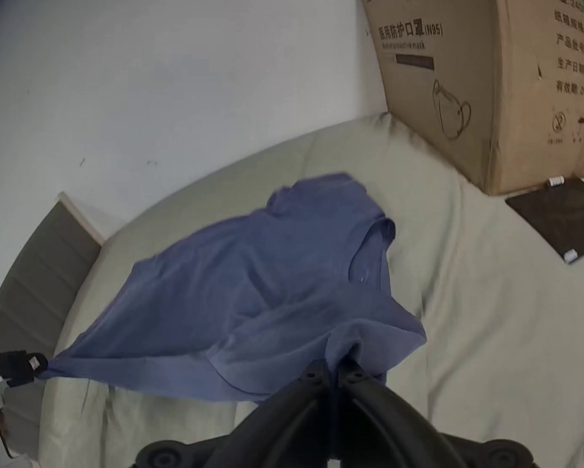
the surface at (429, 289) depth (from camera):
25.4cm
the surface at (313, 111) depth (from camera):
79.8cm
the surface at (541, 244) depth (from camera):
21.6cm
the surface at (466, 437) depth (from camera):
12.3cm
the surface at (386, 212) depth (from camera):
38.3cm
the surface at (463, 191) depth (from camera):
35.2cm
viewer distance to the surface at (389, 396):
6.5cm
